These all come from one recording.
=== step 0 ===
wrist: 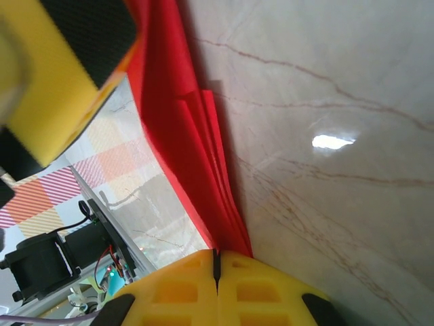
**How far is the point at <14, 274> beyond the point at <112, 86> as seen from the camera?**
27.1cm

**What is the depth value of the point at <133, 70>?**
7.7cm

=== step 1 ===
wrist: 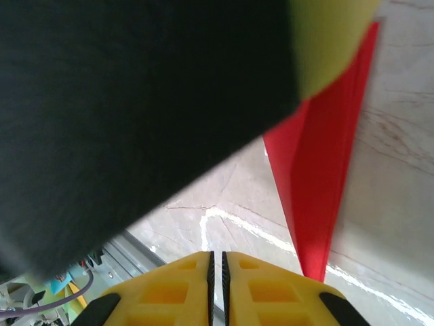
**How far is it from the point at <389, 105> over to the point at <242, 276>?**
6.2cm

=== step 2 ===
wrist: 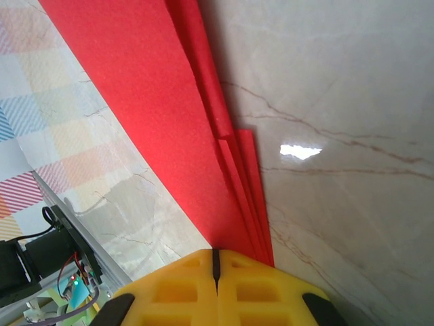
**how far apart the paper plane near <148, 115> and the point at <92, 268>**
38.5cm

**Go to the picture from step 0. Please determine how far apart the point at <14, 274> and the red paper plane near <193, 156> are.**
41.5cm

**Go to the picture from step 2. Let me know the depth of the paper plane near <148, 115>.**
8.4cm

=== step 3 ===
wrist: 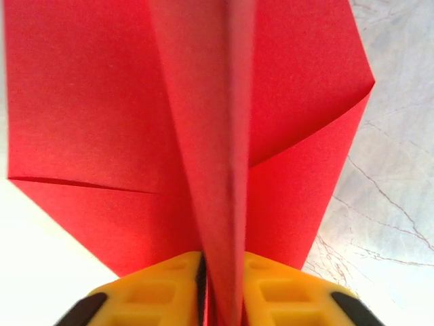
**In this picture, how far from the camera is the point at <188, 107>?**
7.2cm

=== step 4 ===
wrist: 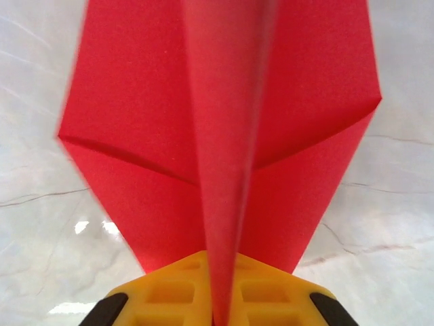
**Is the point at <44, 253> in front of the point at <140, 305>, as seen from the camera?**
no

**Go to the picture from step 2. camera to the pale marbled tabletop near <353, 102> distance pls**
4.3cm

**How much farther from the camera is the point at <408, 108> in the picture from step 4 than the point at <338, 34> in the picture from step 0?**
4.5cm

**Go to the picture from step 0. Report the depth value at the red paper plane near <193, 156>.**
7.7cm

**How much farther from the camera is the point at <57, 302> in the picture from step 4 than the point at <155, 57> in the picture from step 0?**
3.6cm

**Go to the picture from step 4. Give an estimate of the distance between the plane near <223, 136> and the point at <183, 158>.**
1.4cm

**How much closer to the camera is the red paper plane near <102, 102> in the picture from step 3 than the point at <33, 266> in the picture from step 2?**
32.1cm

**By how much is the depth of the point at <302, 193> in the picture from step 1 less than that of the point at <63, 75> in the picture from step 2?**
4.8cm

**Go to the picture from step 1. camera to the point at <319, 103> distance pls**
8.5cm

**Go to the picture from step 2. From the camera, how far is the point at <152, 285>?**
6.7cm

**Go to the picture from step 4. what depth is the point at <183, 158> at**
7.7cm

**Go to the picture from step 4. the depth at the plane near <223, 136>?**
7.3cm

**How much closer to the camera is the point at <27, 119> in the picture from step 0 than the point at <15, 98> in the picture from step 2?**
25.1cm

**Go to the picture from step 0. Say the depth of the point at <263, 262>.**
7.9cm

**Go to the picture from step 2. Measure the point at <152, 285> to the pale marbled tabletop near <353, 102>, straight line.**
6.1cm

